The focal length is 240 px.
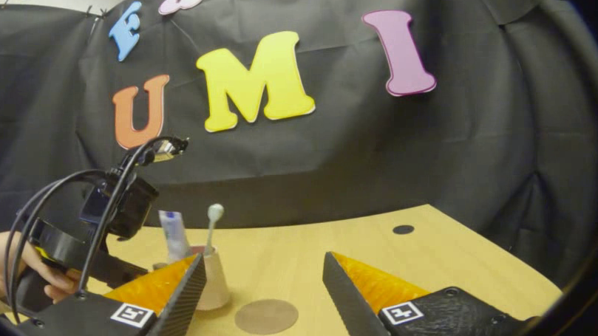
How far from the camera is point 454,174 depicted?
0.605m

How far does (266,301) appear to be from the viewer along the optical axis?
33.8 cm

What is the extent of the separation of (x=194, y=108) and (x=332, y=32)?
0.533m

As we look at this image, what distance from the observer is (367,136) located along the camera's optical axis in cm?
62.7

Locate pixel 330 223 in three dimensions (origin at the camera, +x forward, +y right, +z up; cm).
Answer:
(67.1, 9.3, -18.3)

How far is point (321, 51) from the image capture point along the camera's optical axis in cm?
62.3

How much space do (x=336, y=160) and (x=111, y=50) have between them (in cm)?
118.1

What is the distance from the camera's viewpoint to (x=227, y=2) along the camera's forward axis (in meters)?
0.664

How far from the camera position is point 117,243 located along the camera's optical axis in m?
0.582

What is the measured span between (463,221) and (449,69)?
0.535 metres

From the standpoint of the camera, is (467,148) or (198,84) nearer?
(467,148)

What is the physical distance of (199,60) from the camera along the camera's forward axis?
69.6 centimetres

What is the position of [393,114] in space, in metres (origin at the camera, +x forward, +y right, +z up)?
(0.603, 0.265, 0.160)

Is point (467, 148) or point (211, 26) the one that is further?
point (211, 26)

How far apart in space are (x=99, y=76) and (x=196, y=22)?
581 millimetres

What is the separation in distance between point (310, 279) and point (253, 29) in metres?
0.826

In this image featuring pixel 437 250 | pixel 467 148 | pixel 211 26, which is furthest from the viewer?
pixel 211 26

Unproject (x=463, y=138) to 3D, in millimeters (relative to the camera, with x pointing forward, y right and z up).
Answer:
(575, 499, 86)

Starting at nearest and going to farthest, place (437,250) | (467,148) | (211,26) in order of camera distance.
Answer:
(437,250), (467,148), (211,26)

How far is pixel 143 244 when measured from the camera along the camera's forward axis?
1.957 feet

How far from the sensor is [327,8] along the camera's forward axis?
0.605 meters

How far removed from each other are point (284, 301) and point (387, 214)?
0.434 meters
